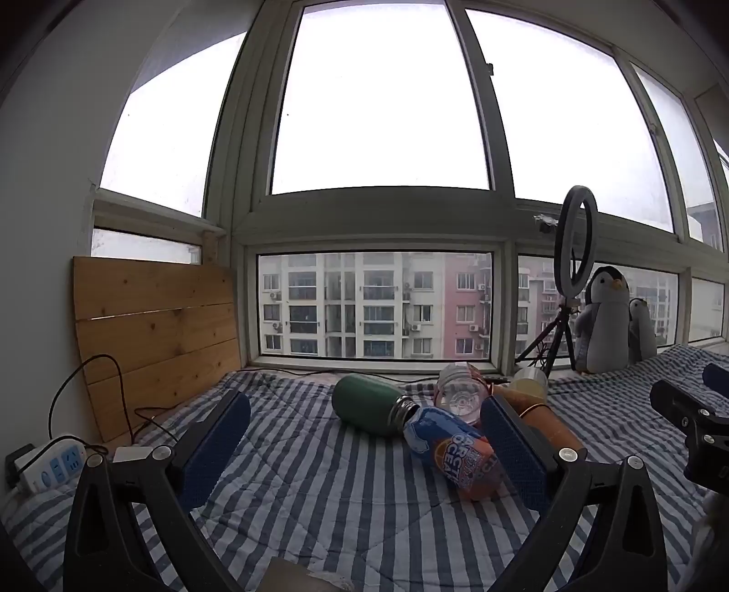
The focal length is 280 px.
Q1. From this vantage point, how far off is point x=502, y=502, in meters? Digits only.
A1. 0.207

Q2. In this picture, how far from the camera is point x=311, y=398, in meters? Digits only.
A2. 0.492

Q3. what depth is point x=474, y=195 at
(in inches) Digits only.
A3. 24.4

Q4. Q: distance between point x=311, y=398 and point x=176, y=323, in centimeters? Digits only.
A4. 30.9

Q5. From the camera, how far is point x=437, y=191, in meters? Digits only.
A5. 0.630

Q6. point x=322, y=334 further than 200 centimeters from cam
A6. No

